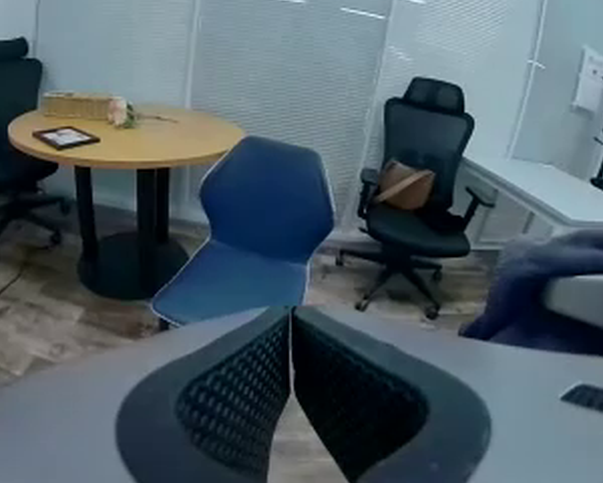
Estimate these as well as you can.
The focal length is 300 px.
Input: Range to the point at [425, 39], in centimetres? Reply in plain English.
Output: The z-distance from the camera to the point at [425, 39] is 139.5 centimetres.
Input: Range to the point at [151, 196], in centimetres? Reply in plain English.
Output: The z-distance from the camera to the point at [151, 196] is 109.6 centimetres.
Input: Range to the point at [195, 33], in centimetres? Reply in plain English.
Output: The z-distance from the camera to the point at [195, 33] is 128.9 centimetres.
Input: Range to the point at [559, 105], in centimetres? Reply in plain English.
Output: The z-distance from the camera to the point at [559, 105] is 167.2 centimetres.
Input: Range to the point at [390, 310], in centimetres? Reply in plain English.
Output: The z-distance from the camera to the point at [390, 310] is 154.5 centimetres.
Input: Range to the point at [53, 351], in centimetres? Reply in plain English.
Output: The z-distance from the camera to the point at [53, 351] is 95.2 centimetres.
